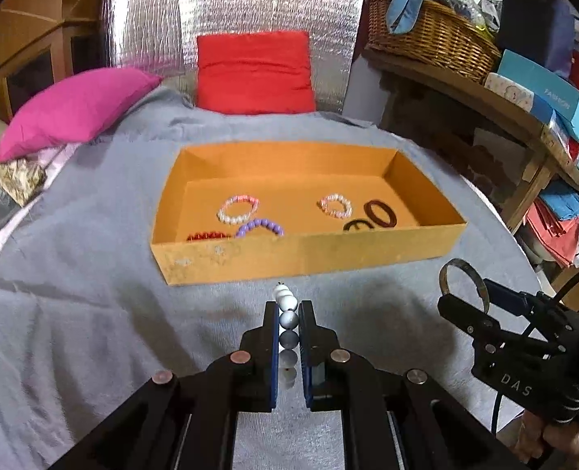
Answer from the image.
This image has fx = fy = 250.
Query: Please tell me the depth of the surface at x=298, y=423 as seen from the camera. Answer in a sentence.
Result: Relative to the camera, the surface at x=298, y=423 sits at a depth of 15.7 centimetres.
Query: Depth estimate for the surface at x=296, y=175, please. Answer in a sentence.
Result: The distance between the lens and the surface at x=296, y=175 is 40.0 centimetres.
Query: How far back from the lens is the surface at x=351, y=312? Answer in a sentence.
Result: From the viewpoint of this photo, the surface at x=351, y=312 is 23.6 centimetres away.
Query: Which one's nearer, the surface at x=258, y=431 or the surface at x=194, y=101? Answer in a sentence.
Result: For the surface at x=258, y=431 versus the surface at x=194, y=101, closer to the camera is the surface at x=258, y=431.
